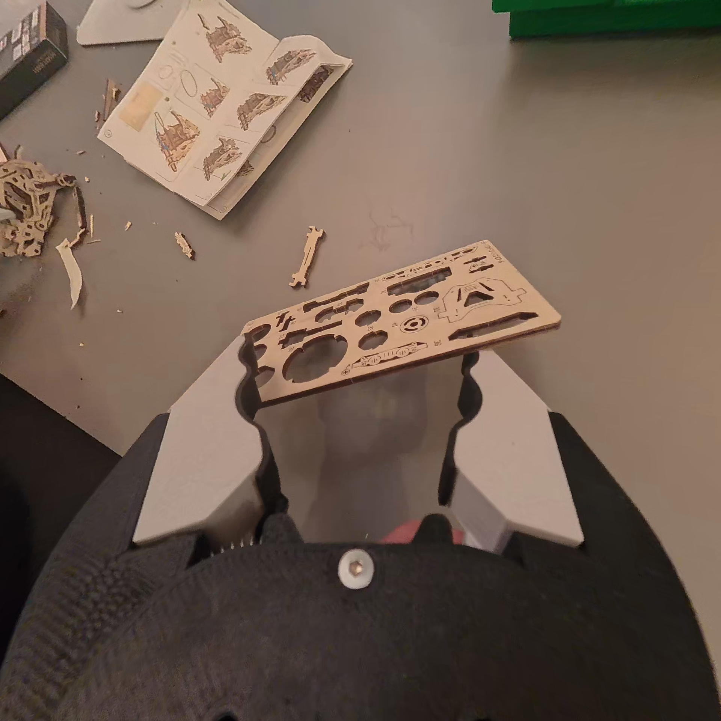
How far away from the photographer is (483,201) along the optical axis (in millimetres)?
184

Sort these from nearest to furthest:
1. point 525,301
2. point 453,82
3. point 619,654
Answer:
1. point 619,654
2. point 525,301
3. point 453,82

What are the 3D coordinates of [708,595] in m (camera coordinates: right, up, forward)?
(0.139, -0.094, 0.121)

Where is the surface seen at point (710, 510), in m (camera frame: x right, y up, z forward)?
(0.145, -0.062, 0.126)

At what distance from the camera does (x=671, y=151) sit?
158 mm

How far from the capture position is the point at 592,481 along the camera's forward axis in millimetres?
68

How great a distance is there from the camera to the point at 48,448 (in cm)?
25.5

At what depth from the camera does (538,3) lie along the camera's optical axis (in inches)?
6.56

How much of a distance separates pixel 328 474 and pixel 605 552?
14.2 centimetres

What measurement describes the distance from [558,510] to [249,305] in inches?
8.38

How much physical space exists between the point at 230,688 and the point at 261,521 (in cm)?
3.6

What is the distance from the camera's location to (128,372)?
0.803 ft

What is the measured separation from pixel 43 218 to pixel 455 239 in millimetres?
413

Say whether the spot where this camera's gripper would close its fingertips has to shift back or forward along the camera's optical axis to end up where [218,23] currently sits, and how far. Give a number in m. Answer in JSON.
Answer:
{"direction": "forward", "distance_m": 0.116}

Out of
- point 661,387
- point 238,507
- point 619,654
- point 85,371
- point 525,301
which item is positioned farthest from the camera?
point 85,371

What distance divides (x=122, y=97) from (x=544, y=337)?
48.7cm

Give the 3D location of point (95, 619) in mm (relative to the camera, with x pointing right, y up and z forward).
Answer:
(-41, -40, 47)

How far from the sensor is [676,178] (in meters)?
0.155

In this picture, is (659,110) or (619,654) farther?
(659,110)

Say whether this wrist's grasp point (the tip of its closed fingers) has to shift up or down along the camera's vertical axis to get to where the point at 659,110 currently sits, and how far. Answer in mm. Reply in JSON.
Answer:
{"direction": "up", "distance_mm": 121}

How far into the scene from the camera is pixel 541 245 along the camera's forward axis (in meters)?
0.169

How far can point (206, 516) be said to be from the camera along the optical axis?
0.060m

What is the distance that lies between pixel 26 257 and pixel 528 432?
49.0 centimetres

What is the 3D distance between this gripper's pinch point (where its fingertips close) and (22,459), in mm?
326

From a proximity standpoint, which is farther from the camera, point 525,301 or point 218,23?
point 218,23

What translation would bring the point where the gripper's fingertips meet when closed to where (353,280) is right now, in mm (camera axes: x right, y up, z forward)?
(-5, 38, 48)

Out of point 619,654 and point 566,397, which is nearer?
point 619,654
